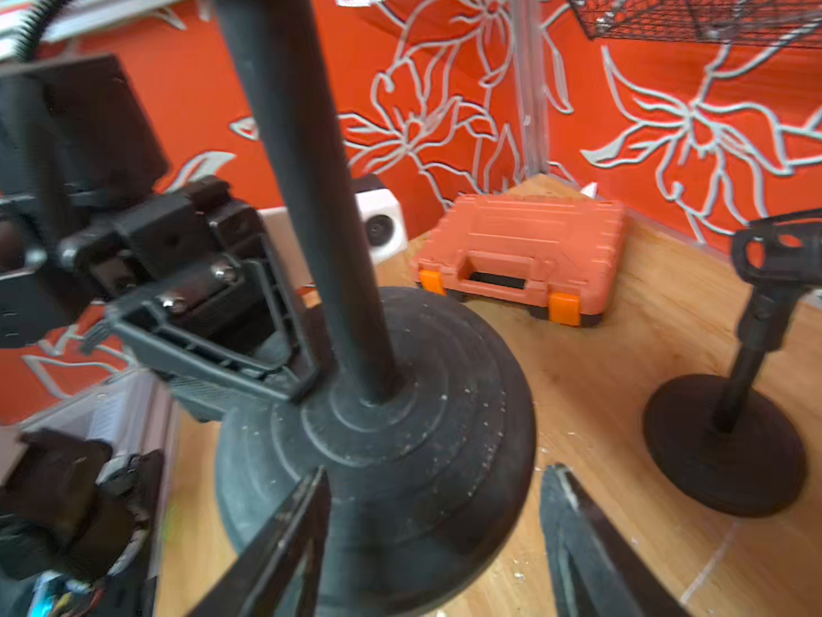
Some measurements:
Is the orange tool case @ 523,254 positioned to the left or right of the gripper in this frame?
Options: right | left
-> right
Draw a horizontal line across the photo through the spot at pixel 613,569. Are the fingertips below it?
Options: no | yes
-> no
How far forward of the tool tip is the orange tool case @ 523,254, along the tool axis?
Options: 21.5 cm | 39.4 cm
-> 39.4 cm
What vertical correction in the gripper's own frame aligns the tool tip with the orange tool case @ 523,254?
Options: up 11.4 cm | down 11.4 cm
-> down 11.4 cm
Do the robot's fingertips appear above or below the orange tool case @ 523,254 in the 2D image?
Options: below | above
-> below
